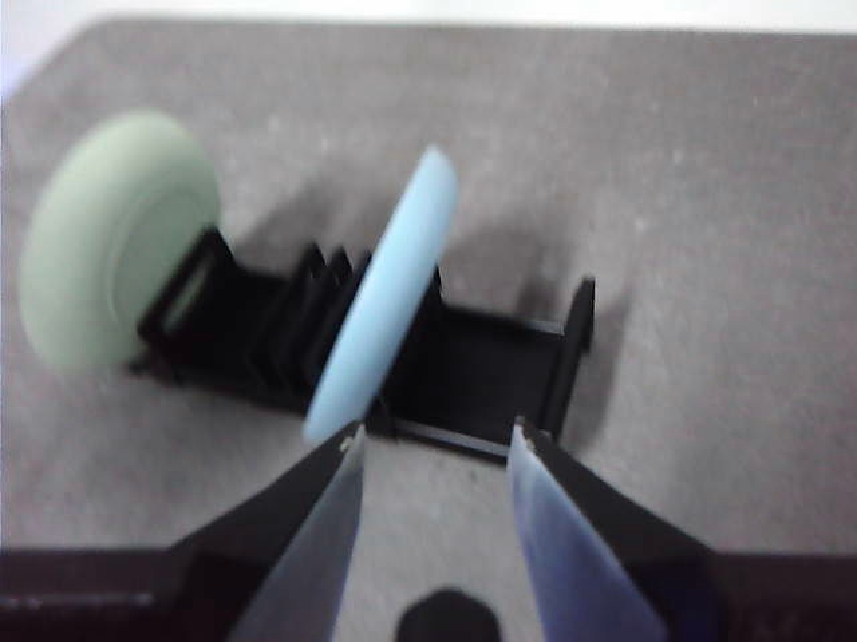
- If the gripper were to line up with the rack at pixel <468, 368>, would it shift left or right? Answer in a sentence.
- Relative to my fingers, the rack at pixel <468, 368> is on my right.
- Give the pixel coordinates of a green plate.
- <115, 254>
